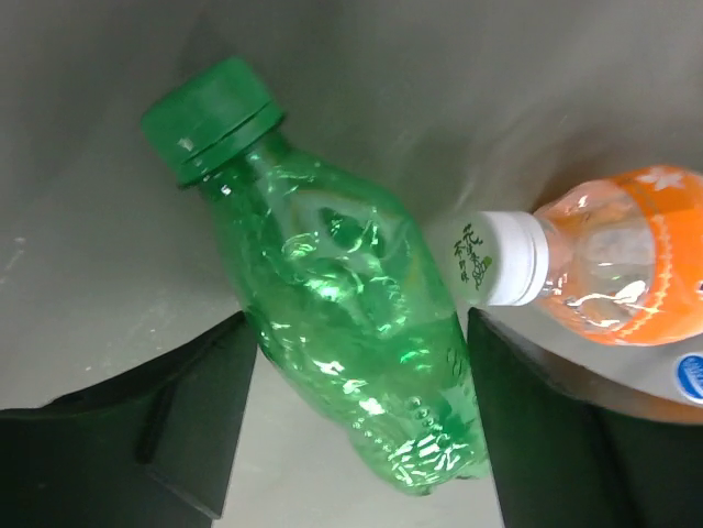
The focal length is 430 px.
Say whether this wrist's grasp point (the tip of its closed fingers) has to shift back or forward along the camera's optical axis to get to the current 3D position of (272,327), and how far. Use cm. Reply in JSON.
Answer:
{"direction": "back", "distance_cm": 3.3}

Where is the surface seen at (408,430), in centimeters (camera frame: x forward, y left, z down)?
(12.9, -1.5, 5.0)

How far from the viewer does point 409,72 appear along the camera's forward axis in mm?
128

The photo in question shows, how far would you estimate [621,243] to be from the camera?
13.2 centimetres

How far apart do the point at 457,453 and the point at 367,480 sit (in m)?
0.143

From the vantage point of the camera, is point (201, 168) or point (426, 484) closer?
point (201, 168)

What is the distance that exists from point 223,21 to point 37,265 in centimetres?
9.2

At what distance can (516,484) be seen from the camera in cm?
9.9

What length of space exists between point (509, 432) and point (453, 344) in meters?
0.033

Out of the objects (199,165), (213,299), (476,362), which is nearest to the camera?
(199,165)

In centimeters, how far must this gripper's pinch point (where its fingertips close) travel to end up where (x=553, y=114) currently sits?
9.9

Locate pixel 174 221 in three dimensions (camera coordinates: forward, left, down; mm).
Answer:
(134, 57, -14)

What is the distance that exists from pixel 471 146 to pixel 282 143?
7.0cm

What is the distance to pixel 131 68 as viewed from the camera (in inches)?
4.26

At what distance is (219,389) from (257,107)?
0.072 meters

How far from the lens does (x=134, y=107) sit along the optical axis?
0.372ft

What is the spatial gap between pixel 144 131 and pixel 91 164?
2.5 cm

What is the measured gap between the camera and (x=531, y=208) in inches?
6.76

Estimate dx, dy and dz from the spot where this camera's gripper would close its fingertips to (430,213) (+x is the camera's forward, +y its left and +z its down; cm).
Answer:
(1.0, -2.6, -3.8)

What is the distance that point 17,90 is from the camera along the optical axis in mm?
104

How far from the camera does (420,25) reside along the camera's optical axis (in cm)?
12.2

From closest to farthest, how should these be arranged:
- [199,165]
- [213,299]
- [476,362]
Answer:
[199,165] → [476,362] → [213,299]

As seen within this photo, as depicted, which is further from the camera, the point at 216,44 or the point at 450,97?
the point at 450,97

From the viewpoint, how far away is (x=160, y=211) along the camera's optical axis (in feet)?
0.431

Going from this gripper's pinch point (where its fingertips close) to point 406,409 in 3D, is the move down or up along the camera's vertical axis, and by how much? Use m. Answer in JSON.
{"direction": "down", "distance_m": 0.024}

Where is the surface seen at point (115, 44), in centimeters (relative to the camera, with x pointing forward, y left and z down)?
(10.5, 5.9, -5.4)

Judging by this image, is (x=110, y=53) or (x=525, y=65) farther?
(x=525, y=65)
